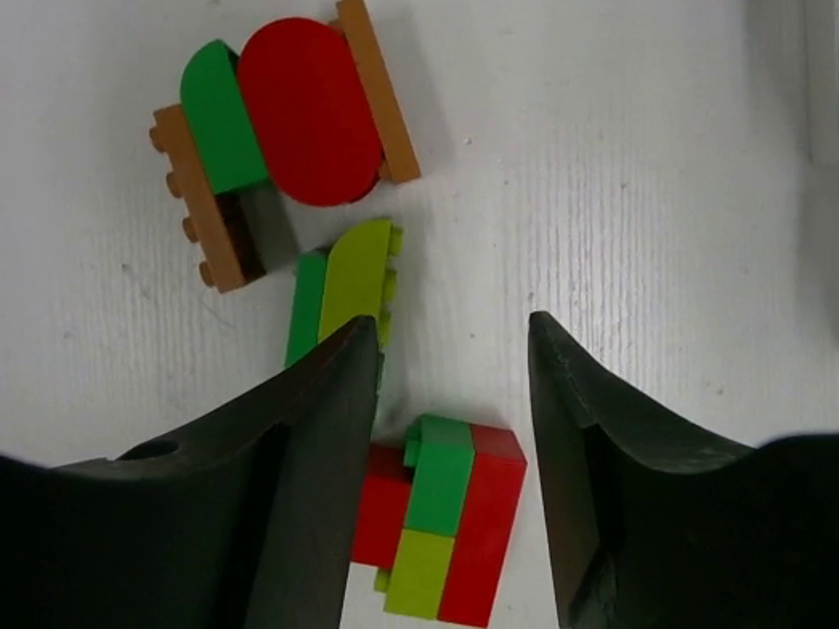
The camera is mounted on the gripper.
1. To stop the green lego at (419, 565) from being pushed sideways into the green brick at (209, 92), which side of the green lego at (419, 565) should a stopper go on, left or right, as the camera sees it?
left
2. To crop the green brick at (209, 92) out of the photo while keeping the green lego at (419, 565), which edge should you trim from: top or bottom?
top
3. Drawing a vertical divider line midway between the green brick at (209, 92) and the green lego at (419, 565), which side of it is the green brick at (209, 92) on, left or right?
left
